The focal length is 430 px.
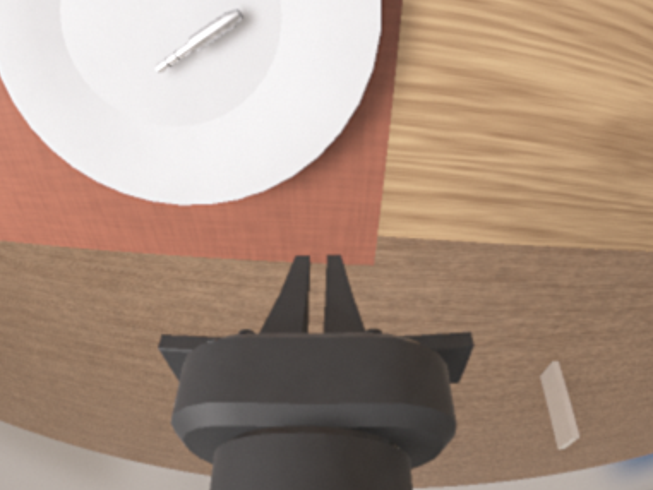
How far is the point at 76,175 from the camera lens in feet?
0.98

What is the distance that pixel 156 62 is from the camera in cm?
23.2

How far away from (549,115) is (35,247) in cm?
201.6

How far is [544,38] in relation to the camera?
0.21 m

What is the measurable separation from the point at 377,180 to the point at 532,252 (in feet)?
4.69

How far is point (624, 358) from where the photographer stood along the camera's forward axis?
6.957 feet

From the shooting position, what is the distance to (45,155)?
286 mm

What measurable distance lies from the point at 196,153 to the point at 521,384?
8.229 ft

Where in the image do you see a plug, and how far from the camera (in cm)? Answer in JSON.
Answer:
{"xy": [203, 38], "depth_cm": 21.2}

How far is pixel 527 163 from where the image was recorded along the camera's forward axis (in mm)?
275

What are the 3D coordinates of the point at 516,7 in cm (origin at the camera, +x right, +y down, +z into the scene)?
(10.7, -13.3, 20.1)

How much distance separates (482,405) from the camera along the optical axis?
245.6 centimetres

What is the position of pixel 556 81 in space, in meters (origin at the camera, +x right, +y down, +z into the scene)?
(0.144, -0.101, 0.230)

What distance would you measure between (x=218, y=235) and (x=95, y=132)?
4.94 inches

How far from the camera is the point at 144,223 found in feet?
1.09
